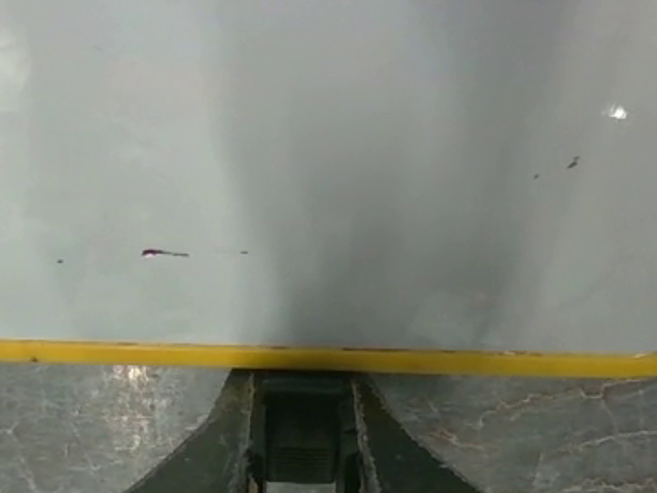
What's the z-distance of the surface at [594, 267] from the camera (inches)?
4.7 in.
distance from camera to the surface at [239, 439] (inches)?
4.0 in.
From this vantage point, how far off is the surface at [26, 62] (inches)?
4.2 in.
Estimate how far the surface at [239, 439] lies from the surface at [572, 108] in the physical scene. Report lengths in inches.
2.7 in.
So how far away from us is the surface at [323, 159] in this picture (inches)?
4.4 in.
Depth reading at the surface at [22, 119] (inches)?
4.4 in.
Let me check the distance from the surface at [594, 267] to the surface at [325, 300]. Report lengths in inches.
1.8 in.
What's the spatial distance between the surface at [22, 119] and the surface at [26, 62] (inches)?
0.4 in.
